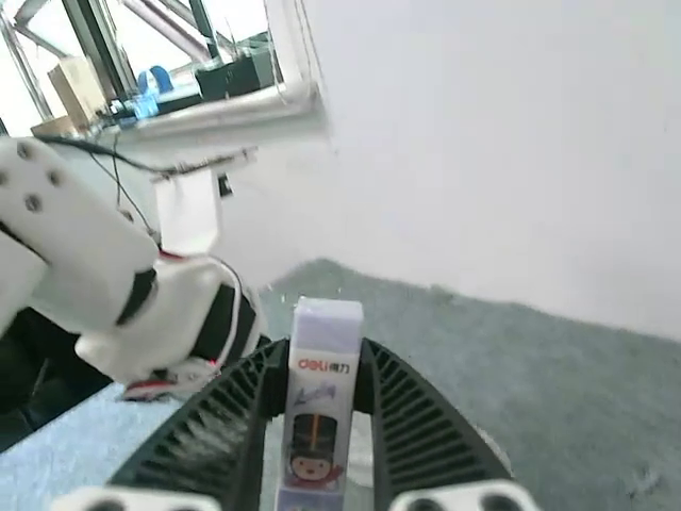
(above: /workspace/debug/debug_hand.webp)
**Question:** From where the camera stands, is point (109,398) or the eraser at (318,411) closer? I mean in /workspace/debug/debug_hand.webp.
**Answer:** eraser at (318,411)

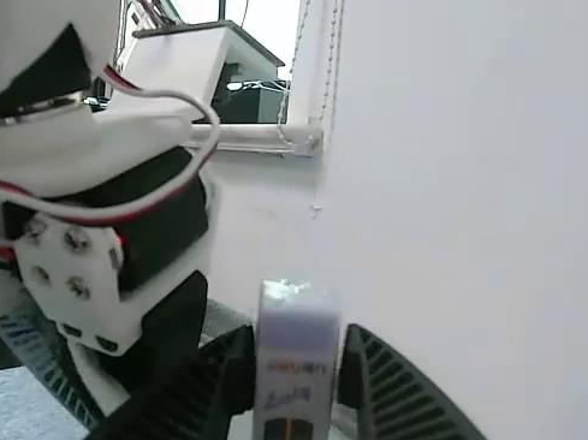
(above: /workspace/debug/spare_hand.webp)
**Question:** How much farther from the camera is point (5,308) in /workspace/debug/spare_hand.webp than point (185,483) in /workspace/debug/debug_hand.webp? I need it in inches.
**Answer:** 2

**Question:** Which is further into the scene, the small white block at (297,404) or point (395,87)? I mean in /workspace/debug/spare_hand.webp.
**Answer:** point (395,87)

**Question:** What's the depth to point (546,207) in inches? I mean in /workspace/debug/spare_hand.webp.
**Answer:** 16

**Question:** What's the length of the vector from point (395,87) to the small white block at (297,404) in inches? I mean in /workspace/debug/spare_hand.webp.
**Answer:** 17

